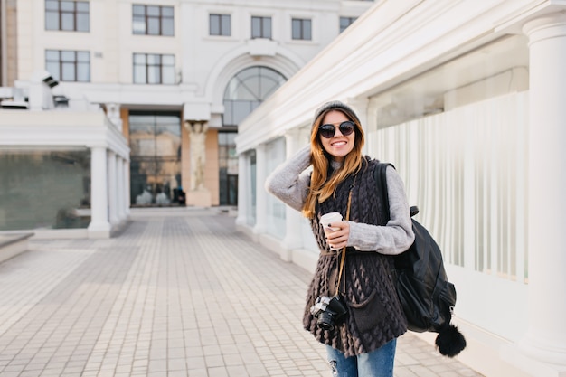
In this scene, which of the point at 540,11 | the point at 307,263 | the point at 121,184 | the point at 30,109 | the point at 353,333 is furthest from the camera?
the point at 121,184

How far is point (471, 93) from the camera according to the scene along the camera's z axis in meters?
5.45

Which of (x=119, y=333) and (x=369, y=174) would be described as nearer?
(x=369, y=174)

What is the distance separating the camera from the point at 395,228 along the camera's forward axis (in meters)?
2.22

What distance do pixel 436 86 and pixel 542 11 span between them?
2361 millimetres

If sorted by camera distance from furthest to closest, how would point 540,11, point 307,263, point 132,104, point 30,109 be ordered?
point 132,104
point 30,109
point 307,263
point 540,11

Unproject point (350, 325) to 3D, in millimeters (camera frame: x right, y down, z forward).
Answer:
(272, 552, 2229)

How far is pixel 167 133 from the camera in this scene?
122 feet

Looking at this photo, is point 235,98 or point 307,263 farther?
point 235,98

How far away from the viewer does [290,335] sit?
19.4 ft

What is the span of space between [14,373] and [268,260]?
23.5 ft

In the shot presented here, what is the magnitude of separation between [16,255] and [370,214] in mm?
12446

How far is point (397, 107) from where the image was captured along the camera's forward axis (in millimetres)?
6996

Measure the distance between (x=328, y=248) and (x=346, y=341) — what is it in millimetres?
389

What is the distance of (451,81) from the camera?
5.72 metres

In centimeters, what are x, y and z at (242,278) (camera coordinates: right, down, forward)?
(-70, 156, 952)

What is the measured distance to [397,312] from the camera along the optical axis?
2244 millimetres

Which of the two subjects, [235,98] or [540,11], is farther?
[235,98]

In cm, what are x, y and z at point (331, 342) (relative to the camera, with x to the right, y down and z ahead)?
(20, 64, 231)

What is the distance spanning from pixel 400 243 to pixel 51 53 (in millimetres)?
35215

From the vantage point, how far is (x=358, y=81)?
732 cm

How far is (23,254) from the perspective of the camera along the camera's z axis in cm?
1317

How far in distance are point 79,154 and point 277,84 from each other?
21458 millimetres
